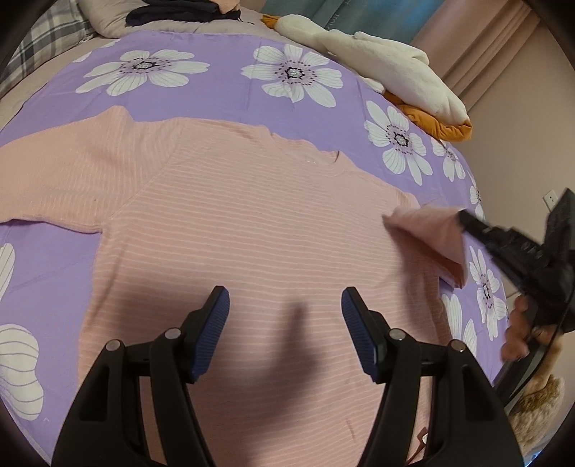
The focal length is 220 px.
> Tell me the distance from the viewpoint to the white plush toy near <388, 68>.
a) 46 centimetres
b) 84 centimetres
a)
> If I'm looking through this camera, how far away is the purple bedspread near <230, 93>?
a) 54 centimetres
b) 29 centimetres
b)
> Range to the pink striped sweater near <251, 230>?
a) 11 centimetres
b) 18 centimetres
b)
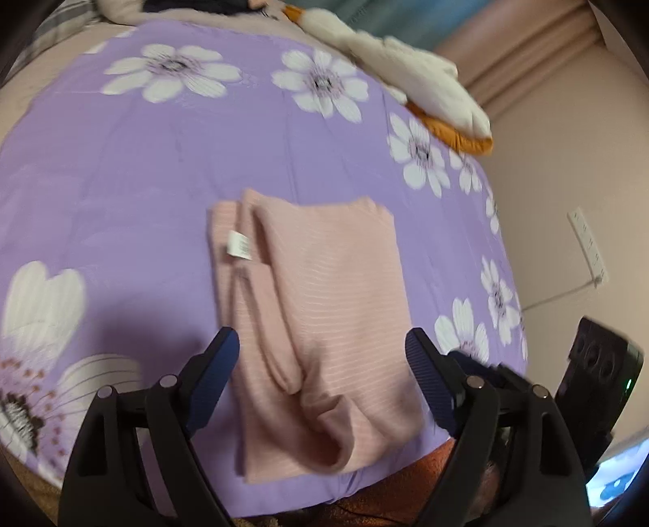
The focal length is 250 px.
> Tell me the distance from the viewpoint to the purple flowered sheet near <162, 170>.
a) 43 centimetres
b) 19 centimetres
b)
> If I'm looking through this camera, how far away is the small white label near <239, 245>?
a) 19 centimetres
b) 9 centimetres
a)
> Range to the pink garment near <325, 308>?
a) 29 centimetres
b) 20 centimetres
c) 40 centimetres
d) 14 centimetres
b)
